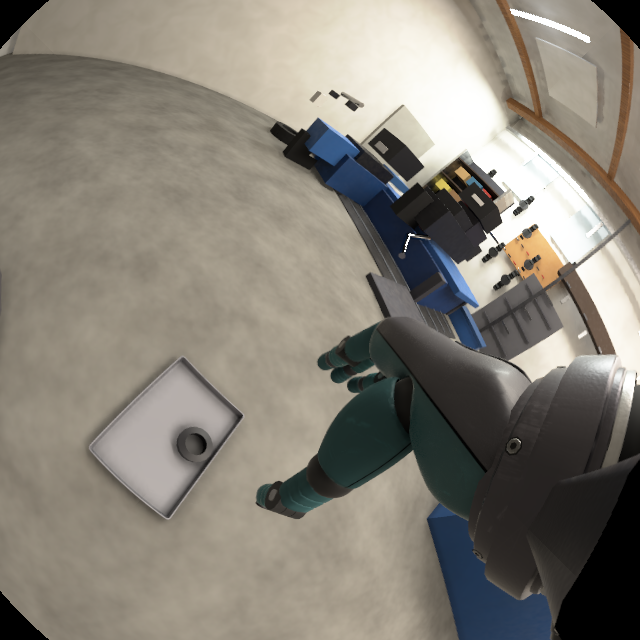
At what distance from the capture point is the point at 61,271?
17.80 inches

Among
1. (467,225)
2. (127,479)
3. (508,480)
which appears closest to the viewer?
(508,480)

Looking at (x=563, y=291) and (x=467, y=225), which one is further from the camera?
(x=563, y=291)

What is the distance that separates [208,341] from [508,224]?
5362mm

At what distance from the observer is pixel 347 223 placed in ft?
6.791

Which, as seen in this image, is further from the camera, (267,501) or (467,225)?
(467,225)

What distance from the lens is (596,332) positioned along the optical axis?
2.167 metres

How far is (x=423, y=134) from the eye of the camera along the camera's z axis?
3.539 meters

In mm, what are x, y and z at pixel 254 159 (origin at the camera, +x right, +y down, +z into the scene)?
(-500, -1225, 1617)

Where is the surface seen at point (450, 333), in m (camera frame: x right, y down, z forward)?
(1.383, 0.143, 2.434)

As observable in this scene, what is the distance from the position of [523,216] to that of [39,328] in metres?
5.940

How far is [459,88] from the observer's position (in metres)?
2.651

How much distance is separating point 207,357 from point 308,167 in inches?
90.03

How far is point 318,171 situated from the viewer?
2303 mm

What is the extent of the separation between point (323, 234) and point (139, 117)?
158.8 centimetres

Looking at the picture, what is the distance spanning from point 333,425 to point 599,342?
4.700m

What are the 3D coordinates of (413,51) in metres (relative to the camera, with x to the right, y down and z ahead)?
(1.414, -4.061, 2.056)

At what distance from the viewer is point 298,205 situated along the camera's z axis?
163.1cm

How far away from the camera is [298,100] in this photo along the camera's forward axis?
2.685 meters

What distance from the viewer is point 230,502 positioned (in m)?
0.503

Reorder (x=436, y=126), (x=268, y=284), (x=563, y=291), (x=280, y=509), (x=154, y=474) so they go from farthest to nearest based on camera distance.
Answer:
(x=436, y=126) > (x=563, y=291) > (x=268, y=284) > (x=154, y=474) > (x=280, y=509)

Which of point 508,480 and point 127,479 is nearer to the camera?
point 508,480

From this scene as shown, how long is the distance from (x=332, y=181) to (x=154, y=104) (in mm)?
1807
